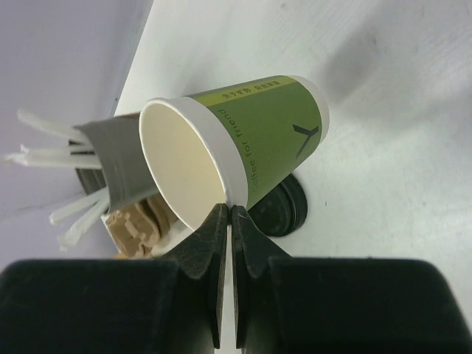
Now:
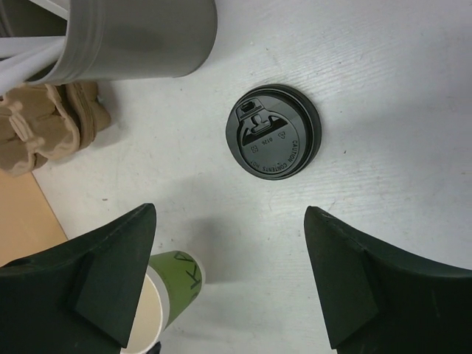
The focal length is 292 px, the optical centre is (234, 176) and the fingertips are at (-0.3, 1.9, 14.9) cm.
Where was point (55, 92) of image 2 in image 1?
[140, 206]
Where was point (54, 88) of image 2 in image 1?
[138, 203]
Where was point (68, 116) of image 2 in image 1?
[149, 218]
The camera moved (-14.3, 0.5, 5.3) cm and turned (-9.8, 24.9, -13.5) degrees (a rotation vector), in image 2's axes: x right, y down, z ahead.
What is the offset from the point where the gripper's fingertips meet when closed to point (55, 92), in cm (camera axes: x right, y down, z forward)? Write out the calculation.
In image 1: (140, 206)
Lens distortion: small
Corrected for the turn = (140, 206) rotated by (9.8, -24.9, 13.5) degrees = (-35, 109)
Disparity in x = -35 - 55 = -90 px
Pixels from centre = -35 - 234 = -269 px
Depth = (focal length * move right - pixels from centre * move ahead) / disparity = (292 * (-14.3) - (-269) * 5.3) / (-90) = (-4175.6 - (-1425.7)) / (-90) = -2749.9 / (-90) = 30.6 cm
Right of the camera ~ -19.0 cm
Down from the camera ~ -8.9 cm
From the fingertips = (right, down, depth) - fingertips = (-19.0, -8.9, 30.6) - (-0.3, 1.9, 14.9) = (-18.7, -10.8, 15.7) cm
Between the fingers? no
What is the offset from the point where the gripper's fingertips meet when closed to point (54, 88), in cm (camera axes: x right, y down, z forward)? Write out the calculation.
In image 1: (138, 203)
Lens distortion: small
Corrected for the turn = (138, 203) rotated by (9.8, -24.9, 13.5) degrees = (-38, 104)
Disparity in x = -38 - 54 = -92 px
Pixels from centre = -38 - 234 = -272 px
Depth = (focal length * move right - pixels from centre * move ahead) / disparity = (292 * (-14.3) - (-272) * 5.3) / (-92) = (-4175.6 - (-1441.6)) / (-92) = -2734 / (-92) = 29.7 cm
Right of the camera ~ -18.6 cm
Down from the camera ~ -9.1 cm
From the fingertips = (right, down, depth) - fingertips = (-18.6, -9.1, 29.7) - (-0.3, 1.9, 14.9) = (-18.3, -11.0, 14.8) cm
Between the fingers? no
